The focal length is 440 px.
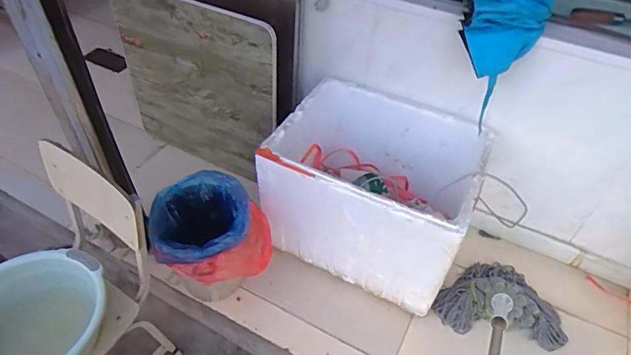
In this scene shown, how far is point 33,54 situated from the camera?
106.6 cm

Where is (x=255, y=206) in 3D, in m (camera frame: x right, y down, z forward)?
(-0.186, 0.090, 1.368)

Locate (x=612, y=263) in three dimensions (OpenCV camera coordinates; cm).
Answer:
(97.0, 28.2, 143.2)

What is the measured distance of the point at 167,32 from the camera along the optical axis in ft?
4.821

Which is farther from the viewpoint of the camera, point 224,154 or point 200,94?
point 224,154

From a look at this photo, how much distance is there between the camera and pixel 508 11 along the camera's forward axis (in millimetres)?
1075

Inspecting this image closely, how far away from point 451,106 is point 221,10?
0.753 meters

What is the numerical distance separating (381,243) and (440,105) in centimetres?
48.6

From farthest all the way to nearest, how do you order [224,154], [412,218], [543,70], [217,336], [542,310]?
[224,154] → [217,336] → [542,310] → [543,70] → [412,218]

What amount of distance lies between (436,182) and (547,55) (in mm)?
518

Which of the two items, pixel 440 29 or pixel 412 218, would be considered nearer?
pixel 412 218

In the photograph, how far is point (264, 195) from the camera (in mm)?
1345

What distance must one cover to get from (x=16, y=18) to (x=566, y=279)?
1755mm

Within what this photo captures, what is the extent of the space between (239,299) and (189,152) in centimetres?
68.8

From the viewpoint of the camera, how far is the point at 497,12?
3.527ft

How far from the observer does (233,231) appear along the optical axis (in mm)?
1168

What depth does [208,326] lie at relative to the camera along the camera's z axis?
1.496 metres

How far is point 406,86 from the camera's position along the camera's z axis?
4.587 ft

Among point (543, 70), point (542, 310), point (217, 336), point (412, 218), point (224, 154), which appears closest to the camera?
point (412, 218)

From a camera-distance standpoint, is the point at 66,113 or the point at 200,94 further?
the point at 200,94

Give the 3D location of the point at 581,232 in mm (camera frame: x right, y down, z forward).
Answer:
(857, 177, 1409)

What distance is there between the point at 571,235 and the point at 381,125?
71.7 cm

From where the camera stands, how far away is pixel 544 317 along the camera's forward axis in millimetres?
1308
